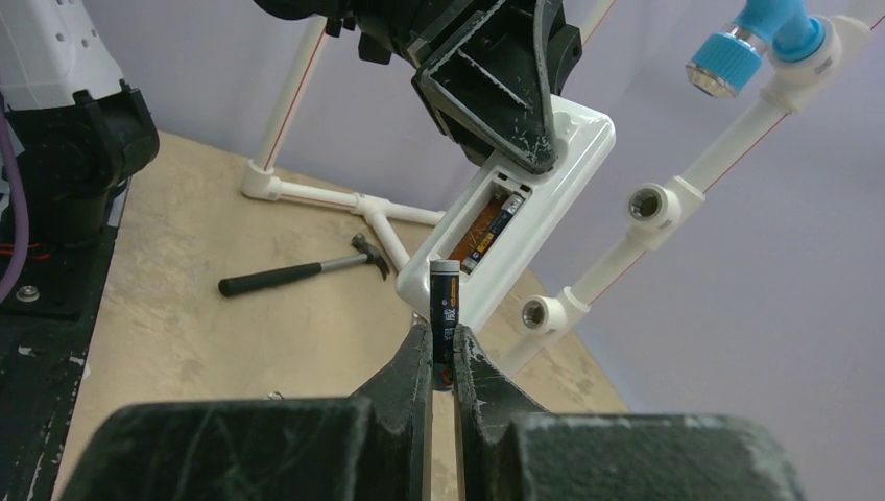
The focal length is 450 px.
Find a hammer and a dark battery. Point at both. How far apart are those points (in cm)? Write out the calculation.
Hammer: at (238, 286), depth ≈ 46.0 cm
Dark battery: at (515, 203), depth ≈ 21.3 cm
Gap across the image ≈ 25.3 cm
Depth gap = 46.0 − 21.3 = 24.7 cm
Total distance = √(gap across the image² + depth gap²) = √(25.3² + 24.7²) = 35.4 cm
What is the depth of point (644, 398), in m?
0.740
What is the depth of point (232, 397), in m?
0.380
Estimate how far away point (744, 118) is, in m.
0.342
